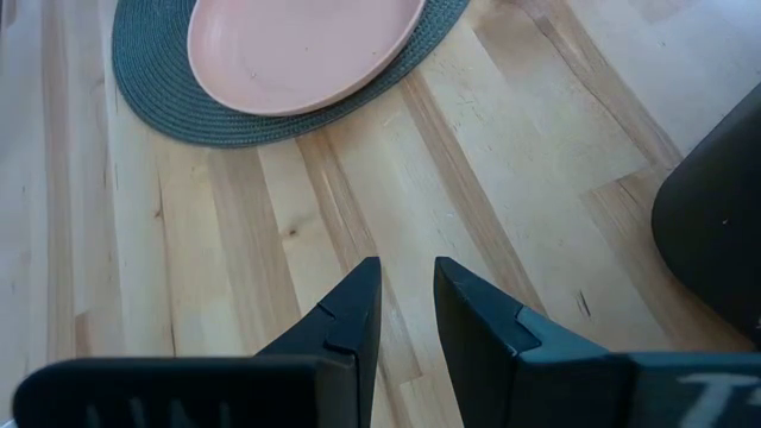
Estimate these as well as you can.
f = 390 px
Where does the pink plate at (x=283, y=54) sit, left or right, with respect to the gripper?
Left
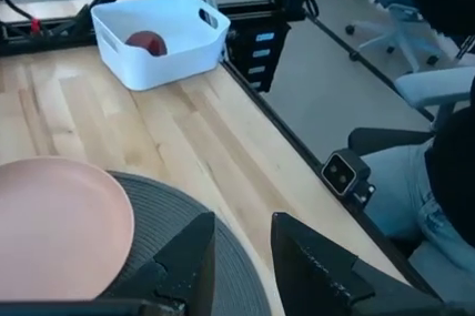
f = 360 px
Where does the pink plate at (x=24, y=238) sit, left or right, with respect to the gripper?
Left
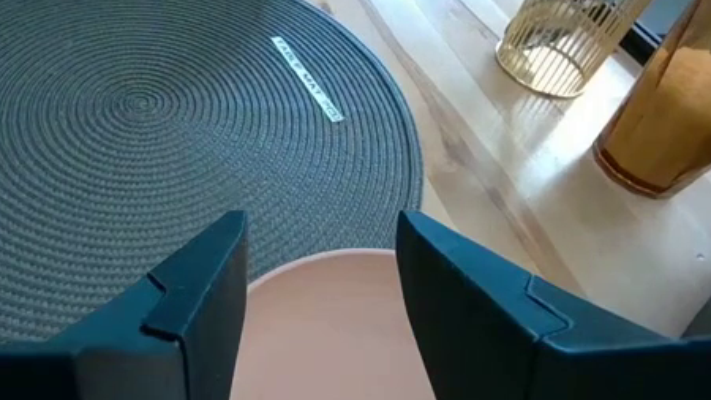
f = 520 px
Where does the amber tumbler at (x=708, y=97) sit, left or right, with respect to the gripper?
Right
